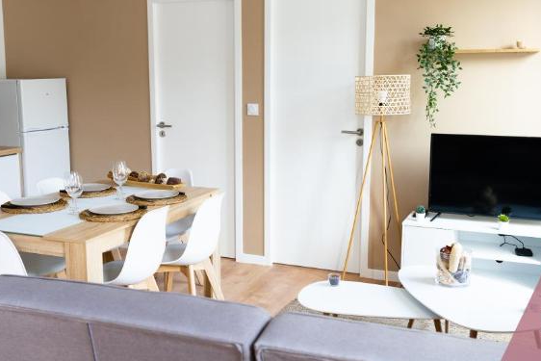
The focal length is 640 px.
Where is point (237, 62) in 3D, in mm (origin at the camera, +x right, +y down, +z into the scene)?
(-260, -920, 4982)

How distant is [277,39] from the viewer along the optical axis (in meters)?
4.86

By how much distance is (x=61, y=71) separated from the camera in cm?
567

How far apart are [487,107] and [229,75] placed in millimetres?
1952

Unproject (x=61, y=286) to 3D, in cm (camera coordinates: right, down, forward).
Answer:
(-60, 30, 184)

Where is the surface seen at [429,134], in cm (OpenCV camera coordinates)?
(111, -33, 454)

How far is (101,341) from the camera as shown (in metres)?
1.69

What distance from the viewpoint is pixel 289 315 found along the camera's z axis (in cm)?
165

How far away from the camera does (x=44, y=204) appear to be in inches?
137

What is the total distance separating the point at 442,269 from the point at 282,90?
2159 millimetres

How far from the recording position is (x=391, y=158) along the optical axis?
466cm

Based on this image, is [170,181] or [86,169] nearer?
[170,181]

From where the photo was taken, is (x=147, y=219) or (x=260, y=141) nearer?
(x=147, y=219)

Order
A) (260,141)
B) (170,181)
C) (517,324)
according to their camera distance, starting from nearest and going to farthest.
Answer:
(517,324) → (170,181) → (260,141)

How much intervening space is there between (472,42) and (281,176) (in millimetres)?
1688

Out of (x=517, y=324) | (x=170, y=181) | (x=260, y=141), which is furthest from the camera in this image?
(x=260, y=141)

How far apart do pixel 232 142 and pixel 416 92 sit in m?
1.50

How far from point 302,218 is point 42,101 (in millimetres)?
2403

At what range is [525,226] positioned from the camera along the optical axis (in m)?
4.08

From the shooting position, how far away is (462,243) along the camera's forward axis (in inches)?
167

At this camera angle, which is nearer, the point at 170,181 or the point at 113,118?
the point at 170,181

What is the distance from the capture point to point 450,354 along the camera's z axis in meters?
1.40

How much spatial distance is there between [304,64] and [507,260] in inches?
78.3
